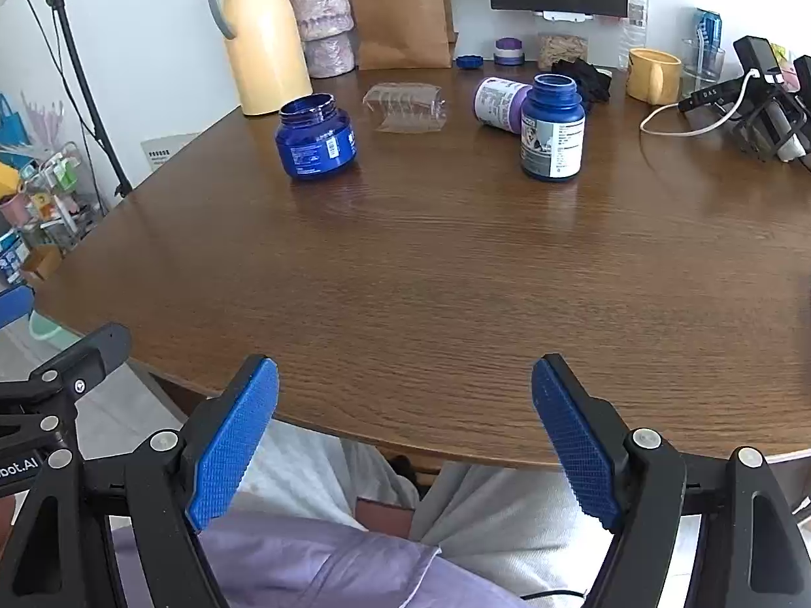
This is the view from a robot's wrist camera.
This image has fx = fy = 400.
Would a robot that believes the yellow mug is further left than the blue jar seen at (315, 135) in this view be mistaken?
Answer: Yes.
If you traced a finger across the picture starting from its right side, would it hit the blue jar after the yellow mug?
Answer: Yes.
